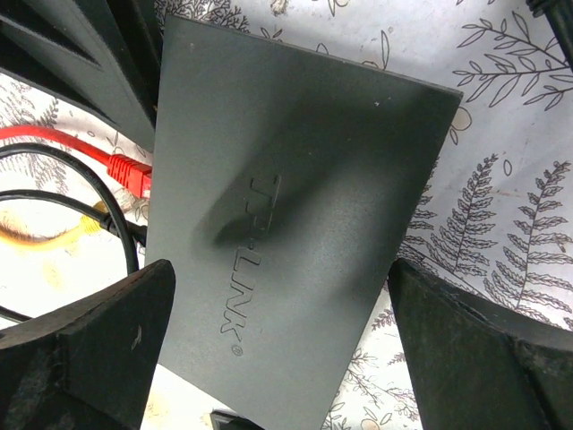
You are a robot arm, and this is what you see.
How far is the spot at pixel (320, 214) from me, looking through this camera? approximately 0.13 metres
How far is the red plug at (132, 172) from me, looking through this camera? approximately 0.17 metres
How far is the spot at pixel (546, 276) from me, looking through this camera? approximately 0.13 metres
How far is the spot at pixel (500, 294) from me, looking through this camera? approximately 0.14 metres
